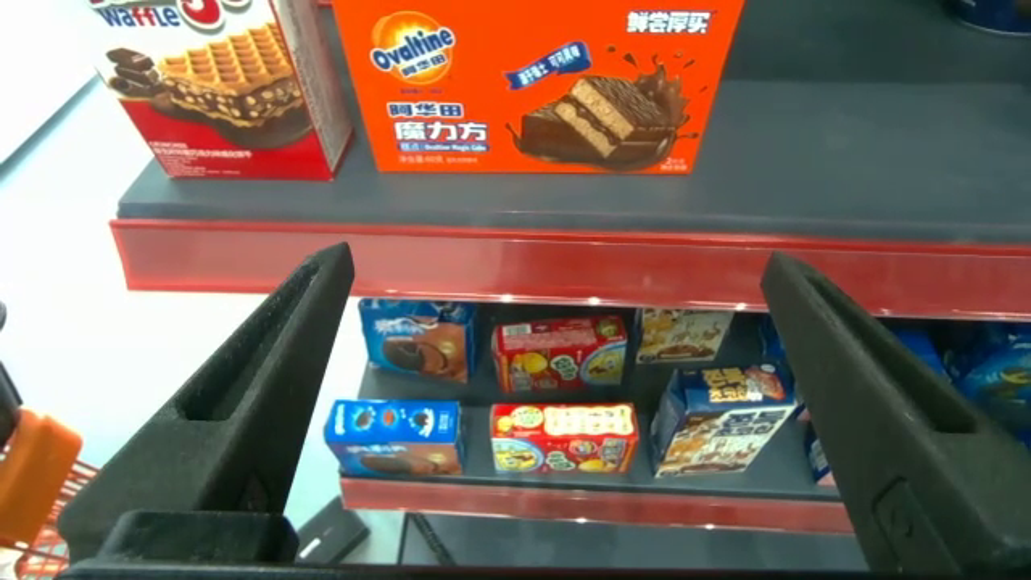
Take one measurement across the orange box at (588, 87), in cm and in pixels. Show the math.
Physical size ≈ 16.7 cm
Edge pixels: (356, 87), (716, 87)
Apparent size = 716 - 356 = 360 px
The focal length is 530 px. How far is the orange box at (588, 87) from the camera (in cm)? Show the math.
Distance = focal length · physical size / apparent size = 530 · 16.7 / 360 = 24.6 cm
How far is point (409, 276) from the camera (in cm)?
27.6
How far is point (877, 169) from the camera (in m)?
0.295
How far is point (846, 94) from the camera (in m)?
0.341
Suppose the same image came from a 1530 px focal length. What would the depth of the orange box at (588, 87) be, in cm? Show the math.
Distance = focal length · physical size / apparent size = 1530 · 16.7 / 360 = 71.0 cm
